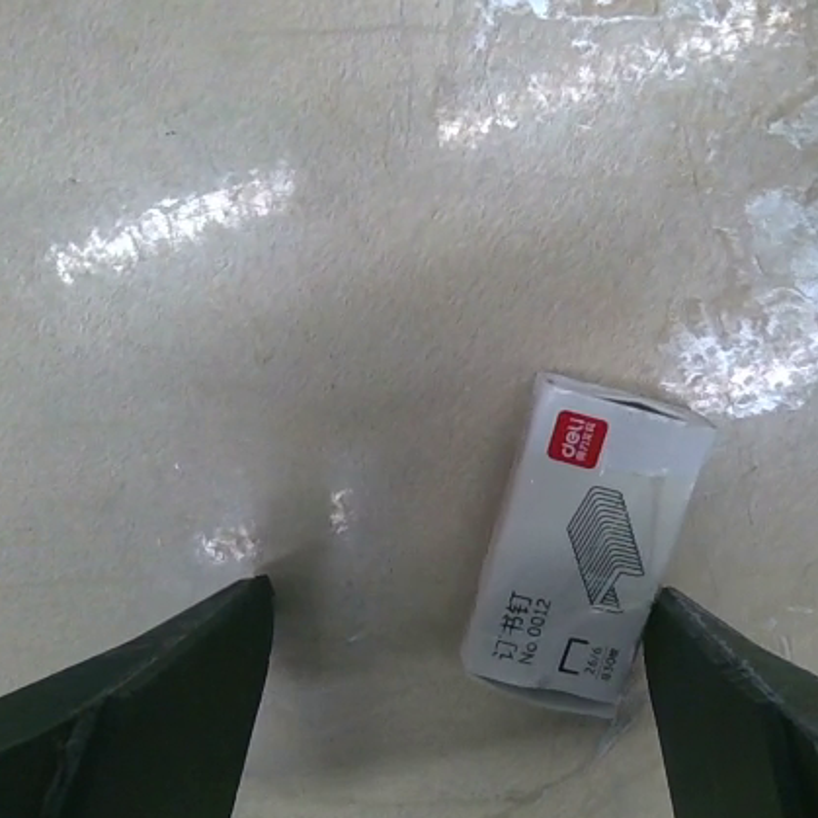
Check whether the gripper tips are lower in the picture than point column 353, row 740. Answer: No.
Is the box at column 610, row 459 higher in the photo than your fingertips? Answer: Yes.
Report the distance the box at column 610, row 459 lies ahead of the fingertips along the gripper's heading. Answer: 0.6 cm.
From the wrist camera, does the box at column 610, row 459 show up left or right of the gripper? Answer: Right.
